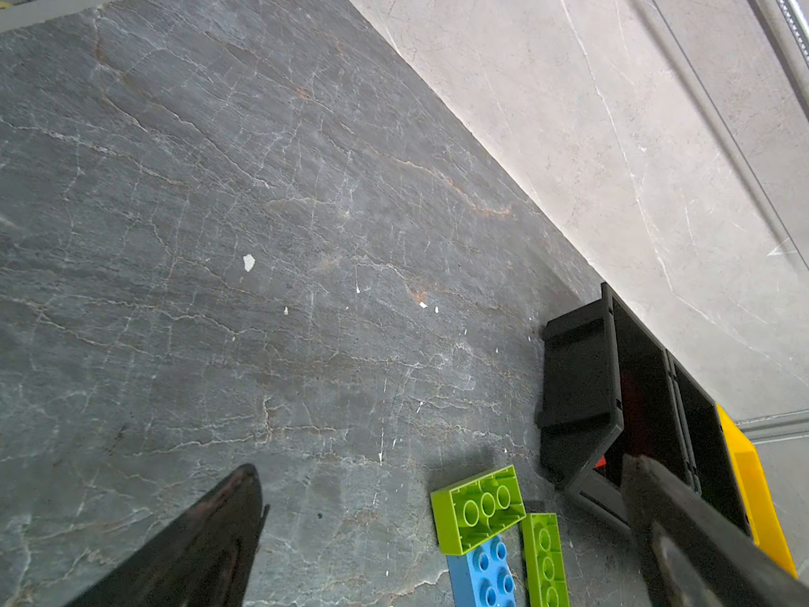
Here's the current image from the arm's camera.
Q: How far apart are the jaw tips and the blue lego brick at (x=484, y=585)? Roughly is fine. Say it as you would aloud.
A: seven inches
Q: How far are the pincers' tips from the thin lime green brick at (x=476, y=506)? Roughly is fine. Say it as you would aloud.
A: six inches
